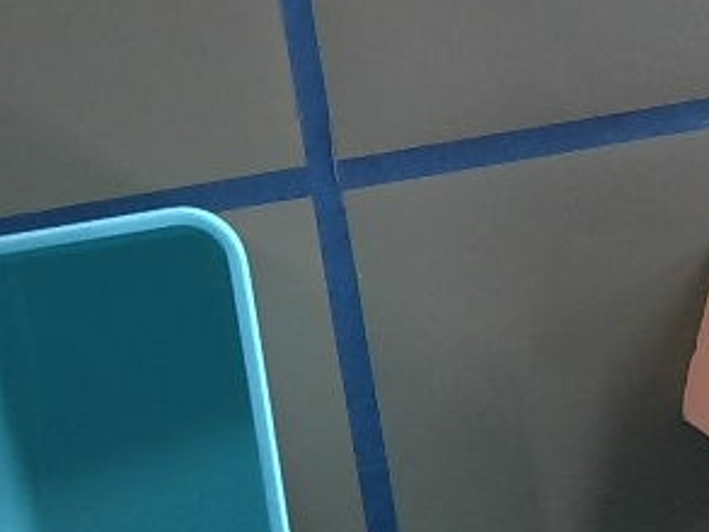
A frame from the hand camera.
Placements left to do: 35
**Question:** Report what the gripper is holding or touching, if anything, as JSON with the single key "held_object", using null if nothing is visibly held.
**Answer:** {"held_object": null}

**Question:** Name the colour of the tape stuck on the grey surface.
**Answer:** Blue

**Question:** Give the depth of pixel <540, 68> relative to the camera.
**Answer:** 35.6 cm.

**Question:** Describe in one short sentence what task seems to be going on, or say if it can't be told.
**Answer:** The task can't be told for sure from this view, as no action is clearly under way.

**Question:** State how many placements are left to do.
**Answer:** 35 placements

